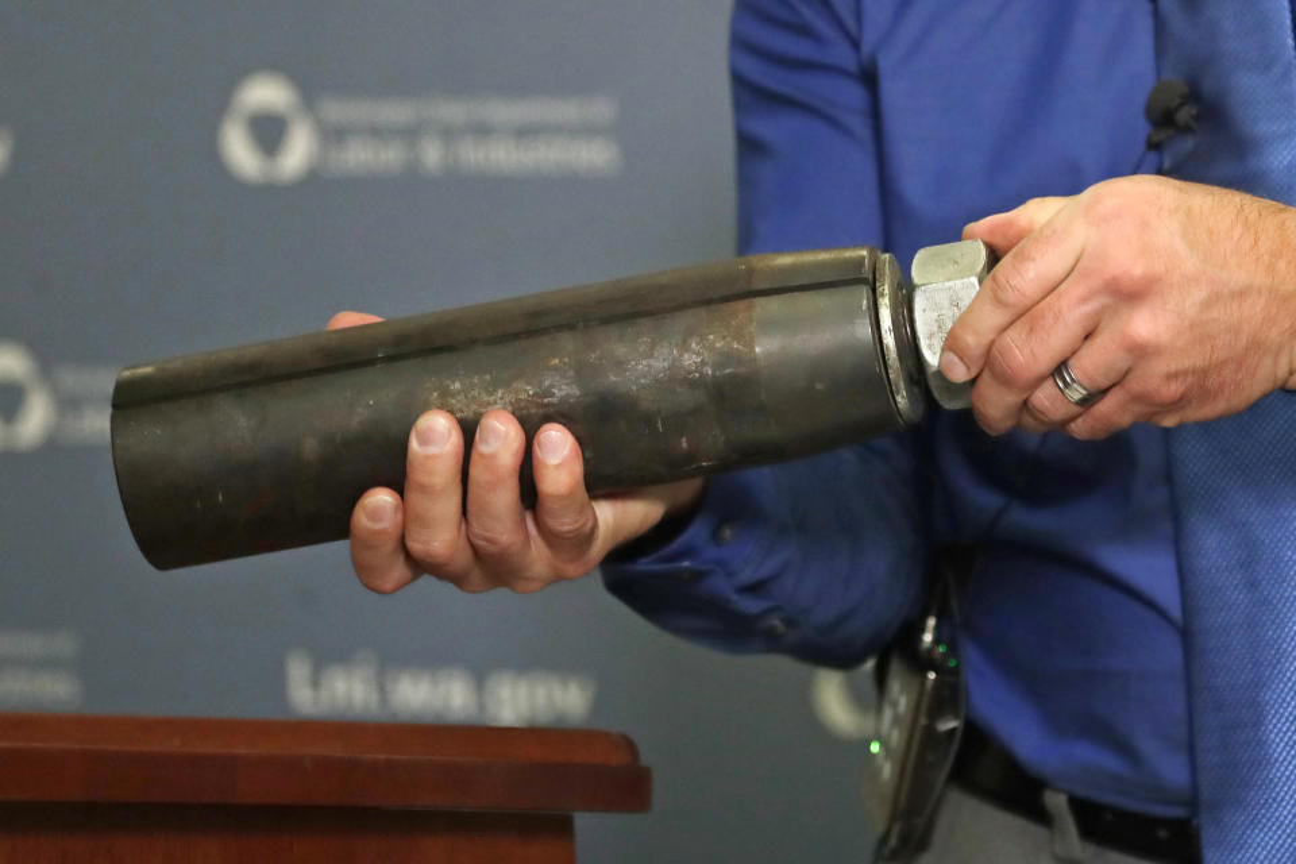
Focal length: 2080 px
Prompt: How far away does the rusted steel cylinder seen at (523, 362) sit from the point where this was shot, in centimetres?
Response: 80.3 centimetres

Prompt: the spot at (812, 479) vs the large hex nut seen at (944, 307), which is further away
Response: the spot at (812, 479)

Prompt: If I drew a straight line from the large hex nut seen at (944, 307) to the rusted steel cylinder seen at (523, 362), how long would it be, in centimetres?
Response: 16.3 centimetres

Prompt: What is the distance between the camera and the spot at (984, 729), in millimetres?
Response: 990 millimetres

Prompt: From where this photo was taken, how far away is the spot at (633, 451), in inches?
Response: 31.8 inches

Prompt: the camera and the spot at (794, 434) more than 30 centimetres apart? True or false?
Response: true

